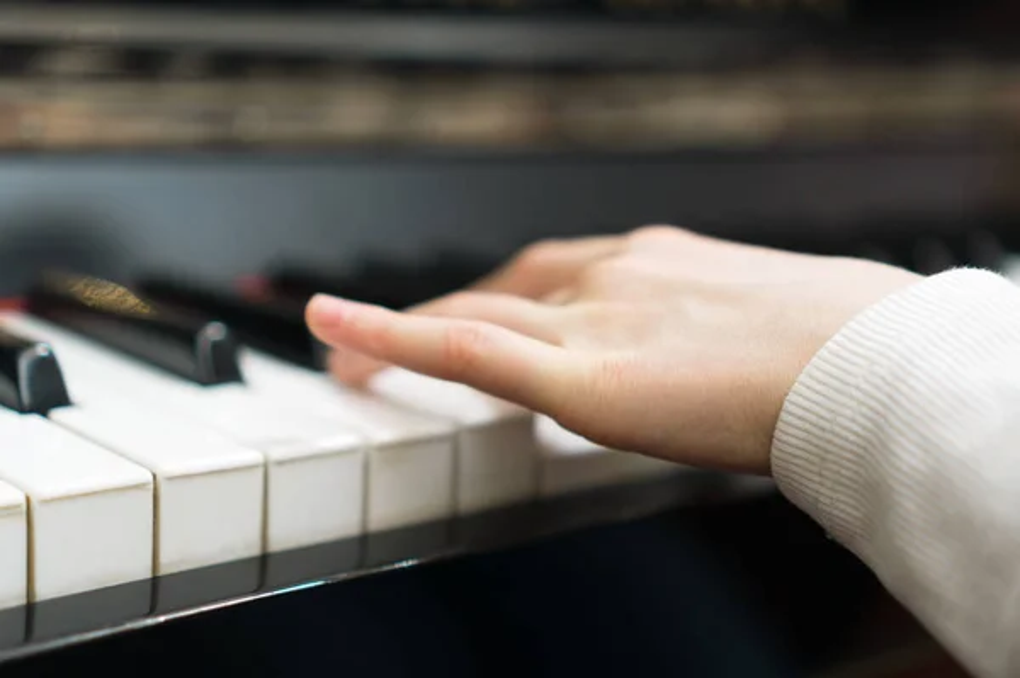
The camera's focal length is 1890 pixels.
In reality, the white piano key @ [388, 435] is 2.4 centimetres wide.
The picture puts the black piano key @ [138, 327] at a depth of 41.1 centimetres.
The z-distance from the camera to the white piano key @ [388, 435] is 36.2 centimetres.
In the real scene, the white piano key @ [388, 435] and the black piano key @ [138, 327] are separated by 7.9 centimetres, point to point.
